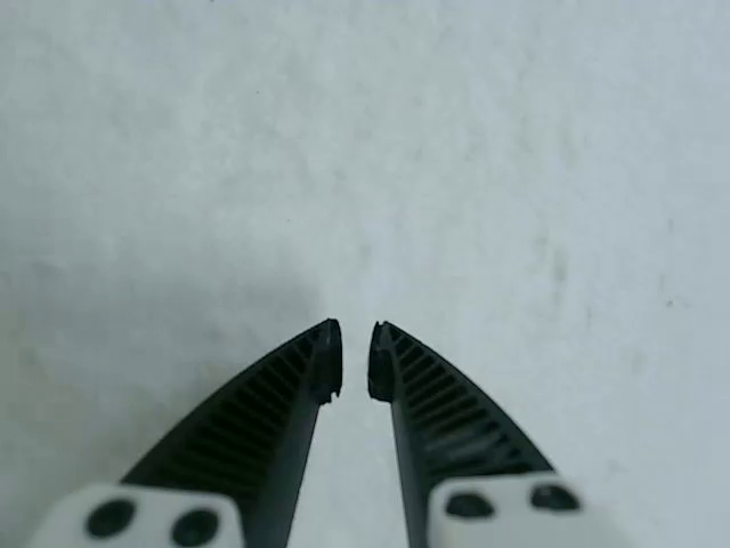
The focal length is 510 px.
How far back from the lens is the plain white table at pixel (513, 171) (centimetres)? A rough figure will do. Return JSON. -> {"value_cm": 21}
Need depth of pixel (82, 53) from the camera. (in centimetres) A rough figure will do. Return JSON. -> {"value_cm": 16}
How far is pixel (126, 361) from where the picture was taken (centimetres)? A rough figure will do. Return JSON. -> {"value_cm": 16}
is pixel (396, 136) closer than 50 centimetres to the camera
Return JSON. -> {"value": true}
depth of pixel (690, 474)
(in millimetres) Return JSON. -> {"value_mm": 243}
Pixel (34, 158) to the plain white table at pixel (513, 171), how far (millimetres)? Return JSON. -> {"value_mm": 170}
